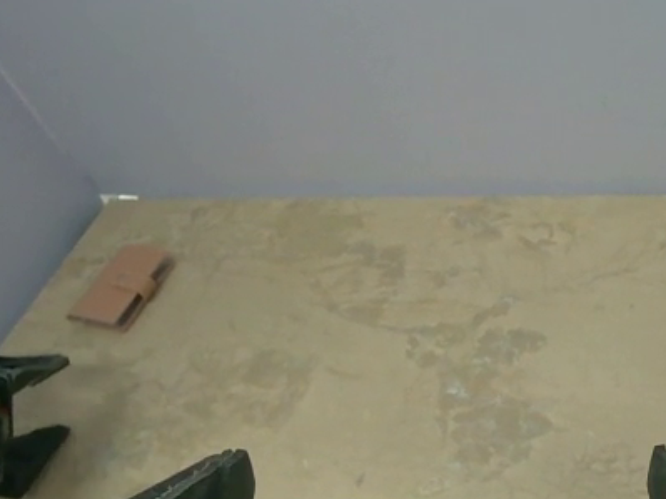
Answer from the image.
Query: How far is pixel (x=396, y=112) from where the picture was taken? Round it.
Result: 29 inches
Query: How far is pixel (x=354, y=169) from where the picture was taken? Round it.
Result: 32 inches
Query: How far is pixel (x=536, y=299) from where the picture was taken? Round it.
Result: 25 inches
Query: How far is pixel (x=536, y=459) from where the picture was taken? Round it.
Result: 21 inches
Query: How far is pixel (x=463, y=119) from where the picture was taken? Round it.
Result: 28 inches
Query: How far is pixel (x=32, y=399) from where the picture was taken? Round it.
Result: 31 inches
